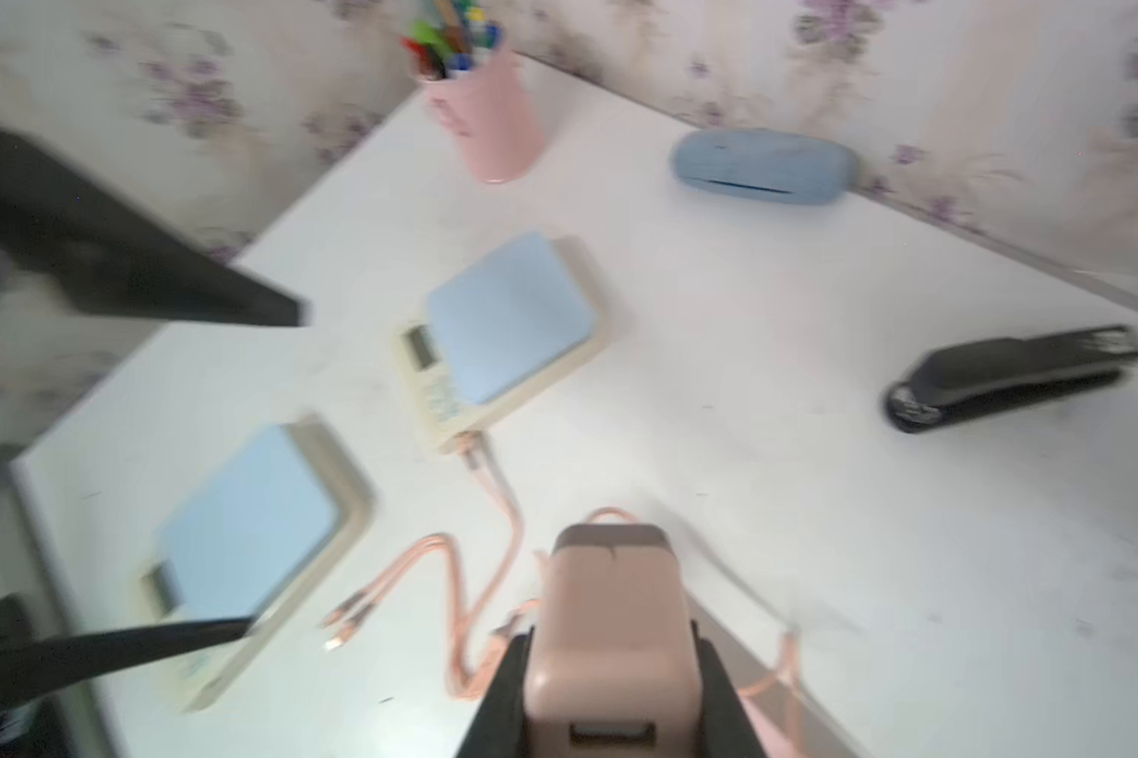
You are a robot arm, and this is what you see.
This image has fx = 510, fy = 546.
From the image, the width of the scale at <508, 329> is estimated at 173 mm.
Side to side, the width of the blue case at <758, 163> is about 59 mm.
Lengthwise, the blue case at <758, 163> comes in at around 160 mm.
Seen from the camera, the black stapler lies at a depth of 308 mm.
